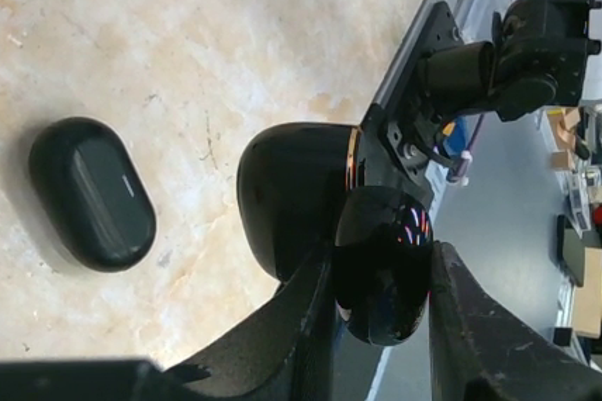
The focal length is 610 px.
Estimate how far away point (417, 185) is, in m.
0.518
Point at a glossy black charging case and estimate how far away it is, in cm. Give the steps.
Position in the image: (87, 185)
Edge pixels: (57, 123), (129, 266)
Apparent size = √((129 - 57)² + (266 - 123)²) = 160 px
Actual size ≈ 6.4 cm
Depth = focal length · actual size / apparent size = 610 · 6.4 / 160 = 24.4 cm
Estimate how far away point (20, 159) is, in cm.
23.8
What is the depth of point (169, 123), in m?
0.305
